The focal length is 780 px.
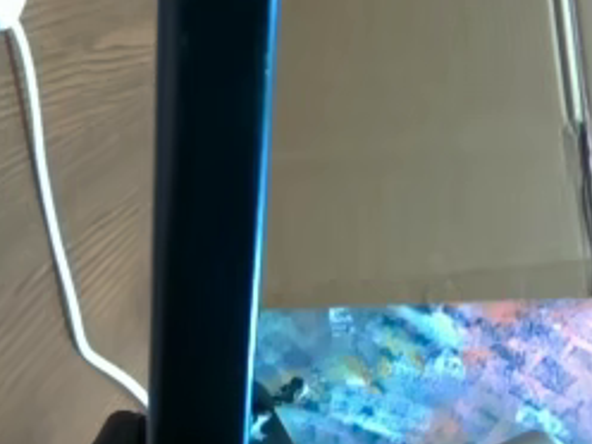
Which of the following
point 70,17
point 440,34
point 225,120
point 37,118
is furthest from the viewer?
point 440,34

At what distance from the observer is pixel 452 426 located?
116.5 cm

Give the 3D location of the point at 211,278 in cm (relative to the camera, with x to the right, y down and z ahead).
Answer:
(-0.7, 0.4, 6.3)

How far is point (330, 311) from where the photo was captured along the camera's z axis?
1139 mm

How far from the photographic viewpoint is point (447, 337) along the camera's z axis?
3.659ft

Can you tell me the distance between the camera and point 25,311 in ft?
2.050

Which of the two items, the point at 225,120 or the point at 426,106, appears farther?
the point at 426,106

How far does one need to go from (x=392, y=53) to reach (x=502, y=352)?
0.431m

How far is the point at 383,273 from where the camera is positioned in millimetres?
1077

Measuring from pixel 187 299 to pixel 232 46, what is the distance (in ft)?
0.068

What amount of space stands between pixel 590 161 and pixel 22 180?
66.2 centimetres

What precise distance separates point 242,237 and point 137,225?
0.775m

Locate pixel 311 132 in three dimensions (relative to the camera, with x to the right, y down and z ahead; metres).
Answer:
(0.016, -0.117, 1.019)

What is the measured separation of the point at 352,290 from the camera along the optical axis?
109.6 cm

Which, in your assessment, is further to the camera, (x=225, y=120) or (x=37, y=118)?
(x=37, y=118)

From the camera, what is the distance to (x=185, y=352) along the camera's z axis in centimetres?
6.5

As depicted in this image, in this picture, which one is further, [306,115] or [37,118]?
[306,115]

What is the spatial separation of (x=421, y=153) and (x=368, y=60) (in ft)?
0.439

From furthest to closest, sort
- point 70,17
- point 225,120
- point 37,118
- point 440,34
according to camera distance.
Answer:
point 440,34, point 70,17, point 37,118, point 225,120

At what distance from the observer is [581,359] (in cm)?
108.7

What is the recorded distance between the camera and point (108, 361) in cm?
73.6

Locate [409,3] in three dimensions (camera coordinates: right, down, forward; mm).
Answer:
(130, -258, 936)

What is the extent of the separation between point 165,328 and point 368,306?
3.447 feet
